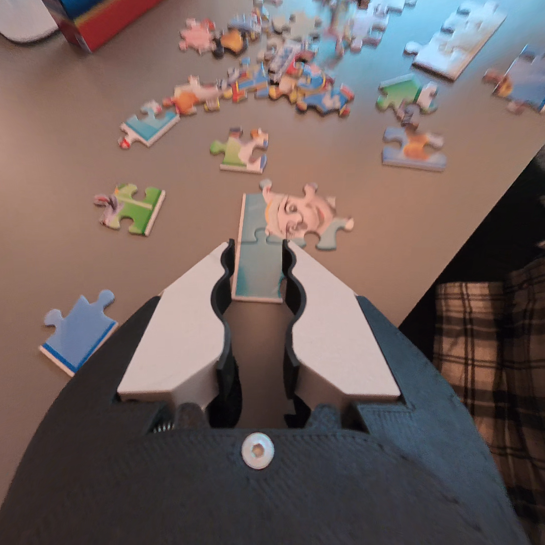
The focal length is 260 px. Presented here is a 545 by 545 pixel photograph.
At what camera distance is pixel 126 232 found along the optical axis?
0.18m

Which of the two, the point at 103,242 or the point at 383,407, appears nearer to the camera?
the point at 383,407

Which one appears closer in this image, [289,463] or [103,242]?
[289,463]

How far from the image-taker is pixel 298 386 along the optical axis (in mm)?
73

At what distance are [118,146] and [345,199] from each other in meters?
0.18

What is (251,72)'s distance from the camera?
0.745 feet

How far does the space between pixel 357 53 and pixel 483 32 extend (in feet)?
0.36

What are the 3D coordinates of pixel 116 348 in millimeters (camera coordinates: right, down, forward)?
(-45, 22, 72)

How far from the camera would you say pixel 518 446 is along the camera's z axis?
0.759 ft

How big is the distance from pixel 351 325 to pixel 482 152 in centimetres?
20.1

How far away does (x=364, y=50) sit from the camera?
0.23m

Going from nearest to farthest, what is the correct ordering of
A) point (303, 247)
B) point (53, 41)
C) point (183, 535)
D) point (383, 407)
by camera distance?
point (183, 535) < point (383, 407) < point (303, 247) < point (53, 41)

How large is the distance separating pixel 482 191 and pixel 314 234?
121 mm

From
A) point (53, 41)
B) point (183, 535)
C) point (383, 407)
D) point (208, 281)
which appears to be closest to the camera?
point (183, 535)

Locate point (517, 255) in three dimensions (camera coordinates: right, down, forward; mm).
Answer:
(267, -18, 298)

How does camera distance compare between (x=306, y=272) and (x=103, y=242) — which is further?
(x=103, y=242)

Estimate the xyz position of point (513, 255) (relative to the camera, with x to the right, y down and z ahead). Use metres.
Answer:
(0.263, -0.018, 0.299)

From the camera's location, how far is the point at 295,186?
0.622ft

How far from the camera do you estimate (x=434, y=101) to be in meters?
0.21

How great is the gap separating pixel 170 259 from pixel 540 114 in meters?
0.30

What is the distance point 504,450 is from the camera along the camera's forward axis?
9.29 inches

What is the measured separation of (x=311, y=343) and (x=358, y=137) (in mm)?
187

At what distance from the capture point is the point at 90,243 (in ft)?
0.57
